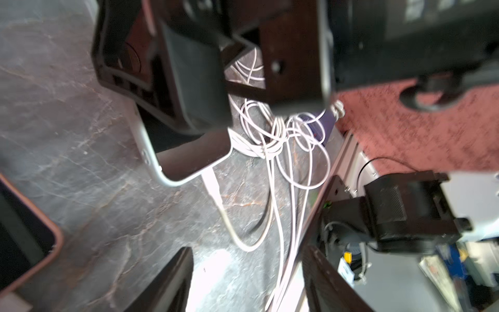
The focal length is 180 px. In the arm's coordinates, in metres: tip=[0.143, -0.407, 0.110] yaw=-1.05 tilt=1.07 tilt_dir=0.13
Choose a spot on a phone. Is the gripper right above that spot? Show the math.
Phone: at (44, 241)
Going straight down, the gripper lands at: (187, 252)
Error right in the image ≈ -0.099 m
Error up in the image ≈ 0.006 m
Image right, in the arm's axes = (cos(yaw), sin(yaw)) = (cos(-1.05), sin(-1.05)) = (0.498, -0.867)
Image up, in the arm's axes = (-sin(yaw), cos(yaw)) = (0.867, 0.498)
Move = error right × image right + error up × image up = -0.099 × (0.498, -0.867) + 0.006 × (0.867, 0.498) = (-0.044, 0.089) m
New position = tip + move = (0.143, -0.407) + (-0.044, 0.089) = (0.099, -0.318) m
Length of the move = √((-0.044)² + 0.089²) = 0.099 m
Lined up (within 0.02 m)? 0.099 ≥ 0.02, so no
